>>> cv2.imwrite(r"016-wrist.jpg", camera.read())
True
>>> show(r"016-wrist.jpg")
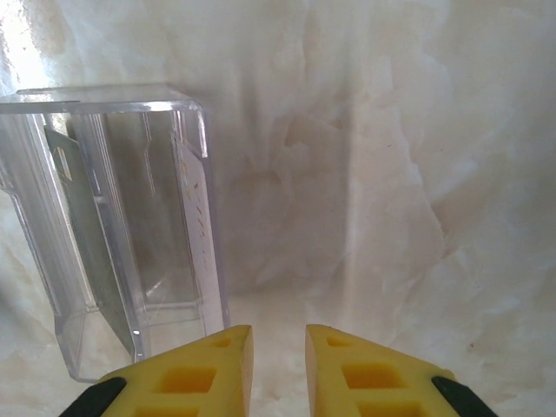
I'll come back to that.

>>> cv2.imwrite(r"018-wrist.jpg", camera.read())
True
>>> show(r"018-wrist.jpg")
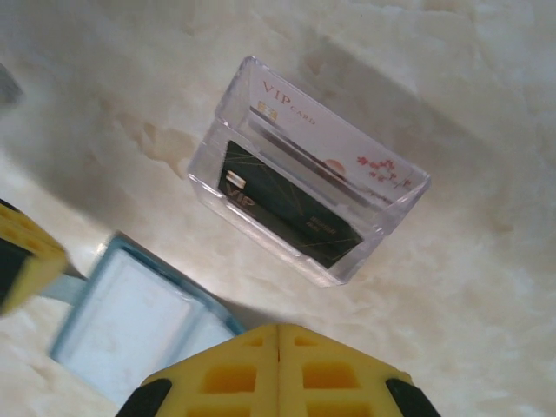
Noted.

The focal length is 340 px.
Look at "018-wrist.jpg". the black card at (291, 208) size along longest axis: 8.3 cm.
